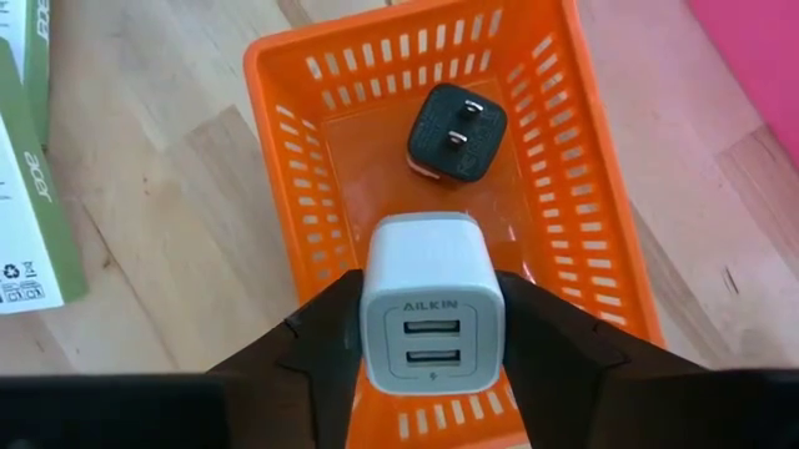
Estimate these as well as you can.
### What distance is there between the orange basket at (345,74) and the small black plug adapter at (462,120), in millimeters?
49

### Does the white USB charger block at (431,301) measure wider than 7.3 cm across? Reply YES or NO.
NO.

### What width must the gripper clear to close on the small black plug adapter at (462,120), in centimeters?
3.1

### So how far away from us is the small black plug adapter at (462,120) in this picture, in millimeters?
149

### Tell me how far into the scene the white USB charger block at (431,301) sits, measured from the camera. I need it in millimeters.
87

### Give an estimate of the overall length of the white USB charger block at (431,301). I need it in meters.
0.047

